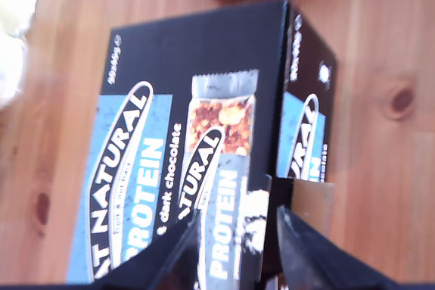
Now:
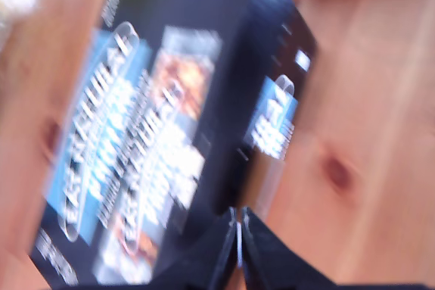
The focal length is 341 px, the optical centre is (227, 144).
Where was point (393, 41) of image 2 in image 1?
hidden
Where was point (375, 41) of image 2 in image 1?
hidden
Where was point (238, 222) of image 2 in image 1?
on the gripper
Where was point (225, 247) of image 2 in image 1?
on the gripper
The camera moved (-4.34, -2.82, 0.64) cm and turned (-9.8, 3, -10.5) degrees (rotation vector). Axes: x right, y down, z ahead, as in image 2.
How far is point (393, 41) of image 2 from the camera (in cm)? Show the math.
In image 1: hidden, so can't triangulate
Depth by eye: about 23.0 cm
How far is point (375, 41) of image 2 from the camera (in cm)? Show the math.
In image 1: hidden, so can't triangulate
Depth by eye: about 23.5 cm
